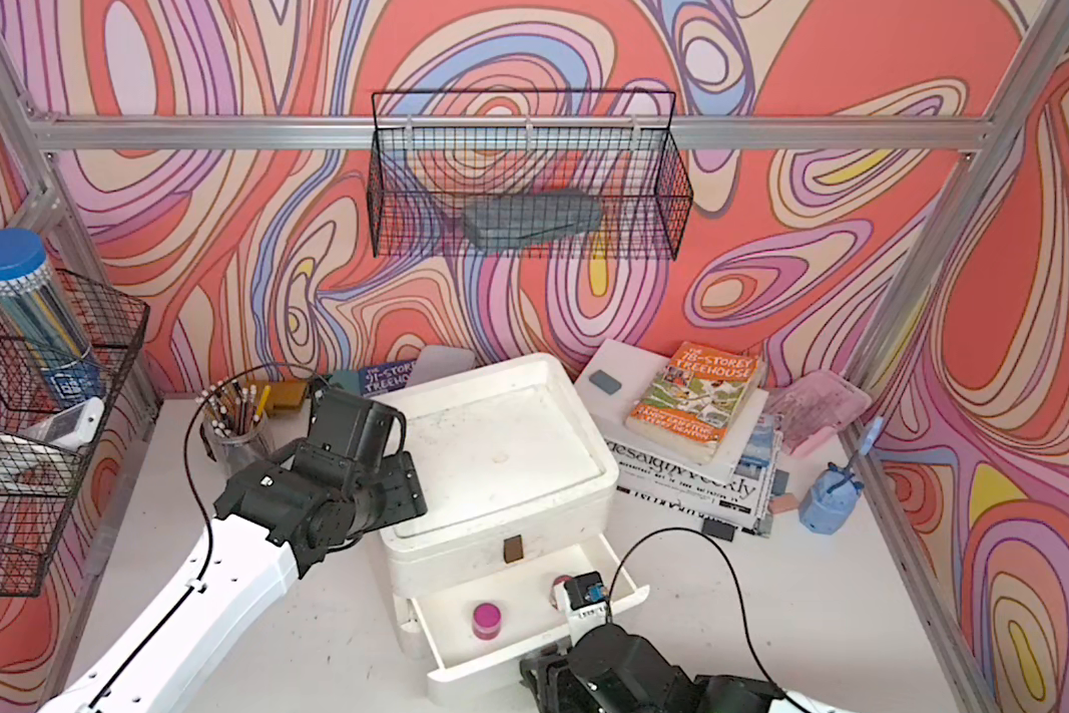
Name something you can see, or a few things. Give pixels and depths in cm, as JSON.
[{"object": "pink plastic bag", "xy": [806, 409], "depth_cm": 119.3}, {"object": "blue lid pencil tube", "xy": [13, 265], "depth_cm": 70.0}, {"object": "orange cover book", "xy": [694, 398], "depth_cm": 105.0}, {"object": "blue small cup", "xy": [829, 493], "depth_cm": 100.2}, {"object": "white book with grey patch", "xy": [611, 381], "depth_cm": 111.7}, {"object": "grey object in basket", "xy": [543, 212], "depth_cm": 101.9}]
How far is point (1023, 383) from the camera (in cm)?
88.0
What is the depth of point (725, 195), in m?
1.002
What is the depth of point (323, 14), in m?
0.834
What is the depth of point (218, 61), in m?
0.866
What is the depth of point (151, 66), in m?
0.866
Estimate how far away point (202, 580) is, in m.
0.487
